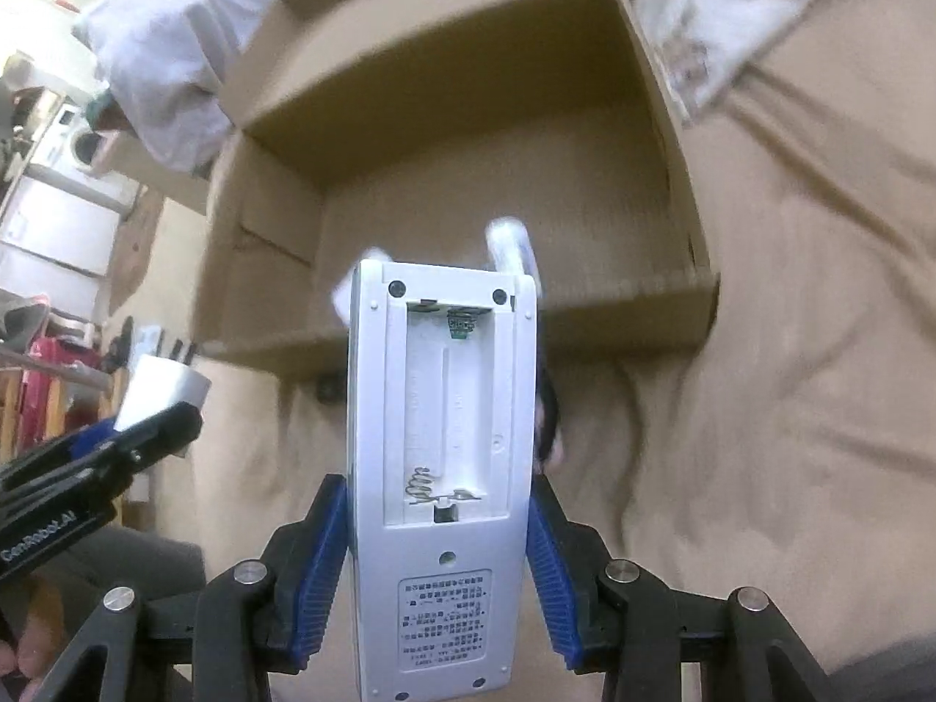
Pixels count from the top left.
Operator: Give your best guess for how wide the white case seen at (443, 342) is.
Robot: 4.4 centimetres
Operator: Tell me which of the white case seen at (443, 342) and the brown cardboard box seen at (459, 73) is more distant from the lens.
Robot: the brown cardboard box
